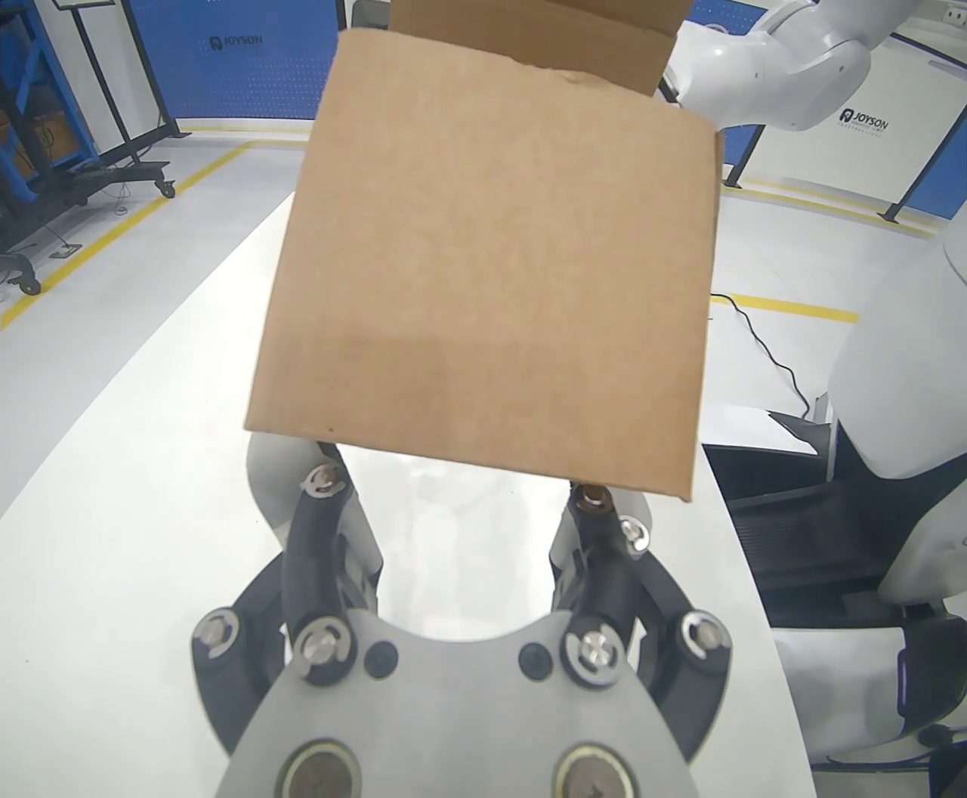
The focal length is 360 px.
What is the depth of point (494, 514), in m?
0.291
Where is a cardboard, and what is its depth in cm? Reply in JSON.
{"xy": [495, 275], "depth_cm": 7.5}
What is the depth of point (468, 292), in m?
0.074
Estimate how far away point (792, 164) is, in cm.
254.2
